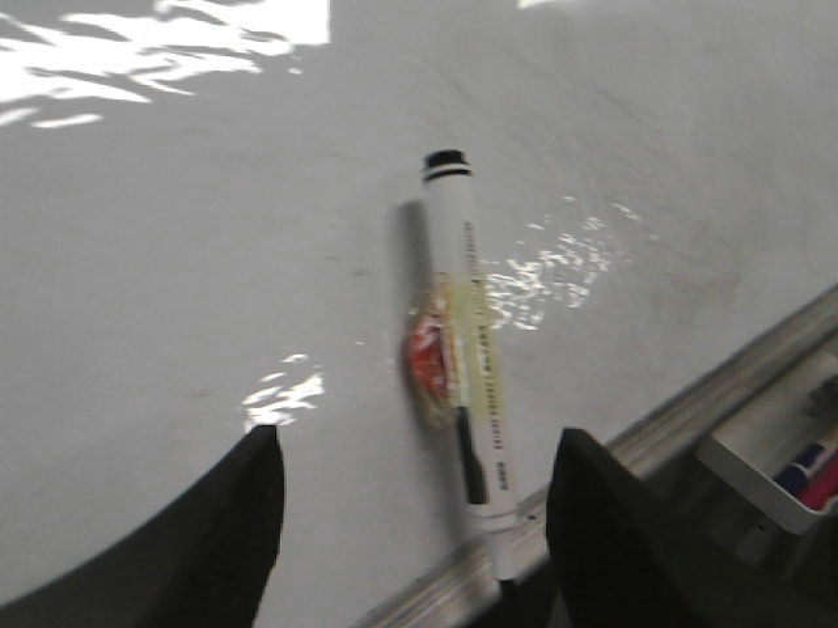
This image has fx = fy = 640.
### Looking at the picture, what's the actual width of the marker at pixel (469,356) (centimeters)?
About 1.5 cm across.

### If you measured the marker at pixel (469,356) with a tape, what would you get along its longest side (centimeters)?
Roughly 13.5 cm at its longest.

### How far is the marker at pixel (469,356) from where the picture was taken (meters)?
Approximately 0.189 m.

